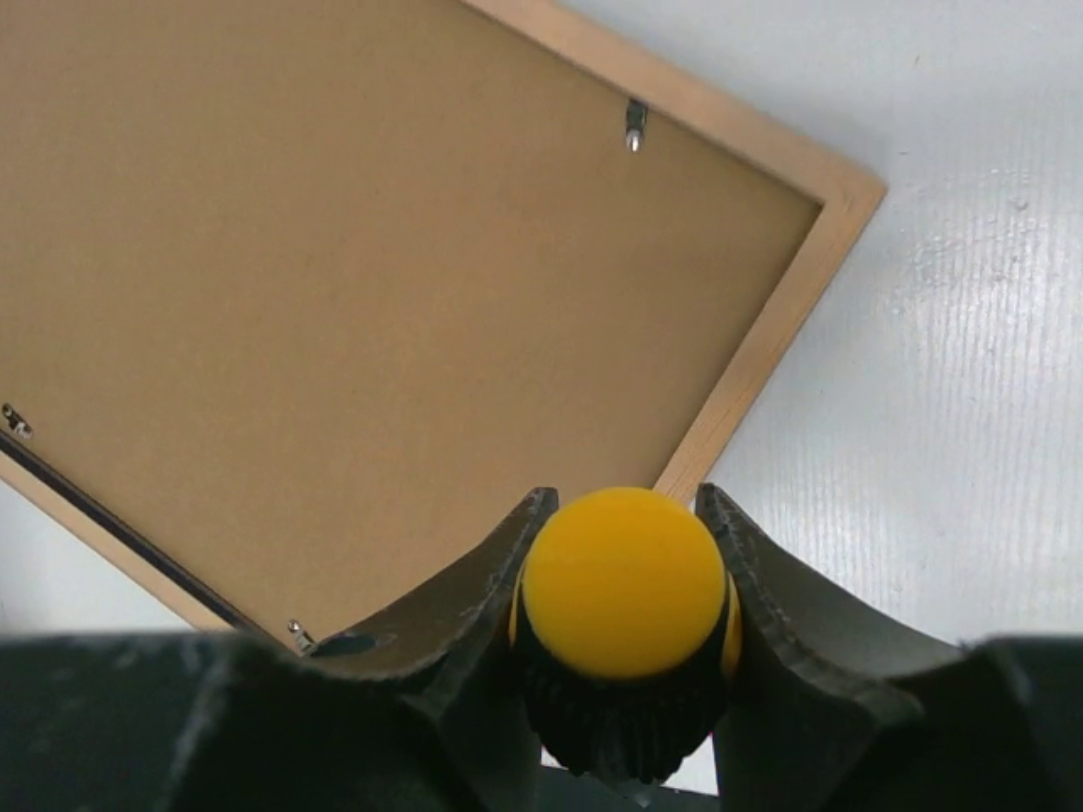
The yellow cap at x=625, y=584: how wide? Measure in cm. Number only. 2.6
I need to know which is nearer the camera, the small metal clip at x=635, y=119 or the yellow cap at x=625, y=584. yellow cap
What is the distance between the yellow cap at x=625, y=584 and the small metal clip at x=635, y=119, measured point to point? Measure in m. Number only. 0.229
